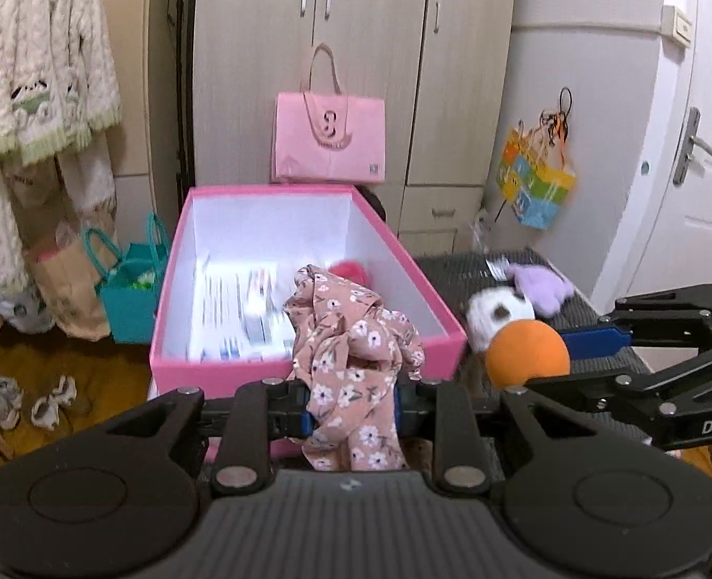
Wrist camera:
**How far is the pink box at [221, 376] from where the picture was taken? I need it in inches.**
roughly 8.4 in

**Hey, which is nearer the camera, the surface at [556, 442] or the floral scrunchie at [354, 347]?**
the surface at [556, 442]

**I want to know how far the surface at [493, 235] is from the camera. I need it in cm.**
roughly 140.9 cm

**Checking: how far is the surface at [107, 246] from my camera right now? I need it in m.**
roughly 1.008 m

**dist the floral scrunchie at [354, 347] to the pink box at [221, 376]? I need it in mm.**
roughly 117 mm

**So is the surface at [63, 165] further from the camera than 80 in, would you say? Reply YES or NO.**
NO

